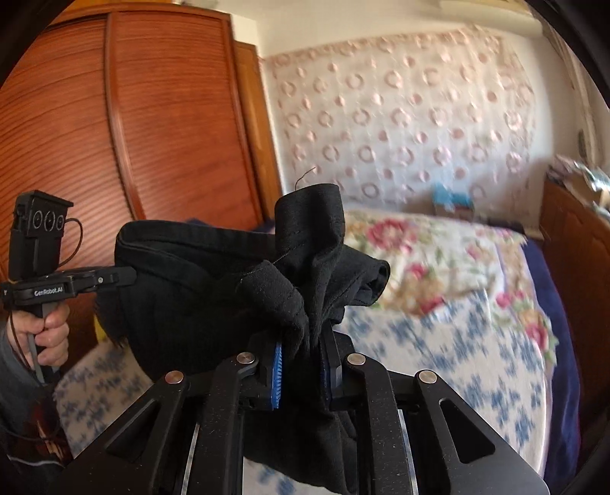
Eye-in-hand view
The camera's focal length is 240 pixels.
Prompt: How far does the camera sit from the surface at 434,334 in millimeters? A rough figure will do.
Response: 251 mm.

Prompt: What's the distance to the surface at 473,132 from the camera position in millimeters? A rough figure will do.
Response: 1177 mm.

Prompt: Depth estimate for the surface at 371,108, please. I need it in millimeters. A rough figure will do.
Response: 1507 mm.

